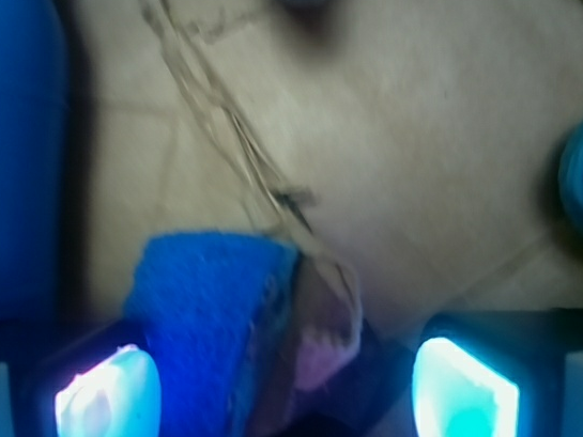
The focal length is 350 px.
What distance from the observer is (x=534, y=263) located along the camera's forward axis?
93 mm

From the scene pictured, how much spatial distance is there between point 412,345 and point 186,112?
3.26 inches

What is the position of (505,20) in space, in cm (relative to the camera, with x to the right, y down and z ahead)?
(5.7, -5.2, 9.0)

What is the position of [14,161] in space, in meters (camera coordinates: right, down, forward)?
(-0.054, -0.011, 0.064)

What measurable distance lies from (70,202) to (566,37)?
139mm

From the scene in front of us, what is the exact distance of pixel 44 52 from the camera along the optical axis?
0.067 meters

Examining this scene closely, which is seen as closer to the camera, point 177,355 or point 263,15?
point 177,355

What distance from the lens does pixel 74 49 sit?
0.083m

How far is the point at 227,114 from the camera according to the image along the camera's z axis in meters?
0.083

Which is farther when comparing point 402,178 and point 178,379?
point 402,178

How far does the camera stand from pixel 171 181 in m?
0.086

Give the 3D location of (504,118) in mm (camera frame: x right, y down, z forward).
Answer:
(55, -26, 91)

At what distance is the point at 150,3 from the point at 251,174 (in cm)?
5.1

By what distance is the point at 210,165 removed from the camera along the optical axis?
0.086 metres

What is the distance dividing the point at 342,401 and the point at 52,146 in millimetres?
87

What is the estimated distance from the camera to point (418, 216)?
0.091 metres

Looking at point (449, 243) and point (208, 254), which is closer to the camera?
point (208, 254)

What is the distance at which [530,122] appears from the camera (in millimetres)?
91

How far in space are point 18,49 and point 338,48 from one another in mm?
70

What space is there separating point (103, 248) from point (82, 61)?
0.048 meters

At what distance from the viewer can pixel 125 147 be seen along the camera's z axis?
0.280 feet
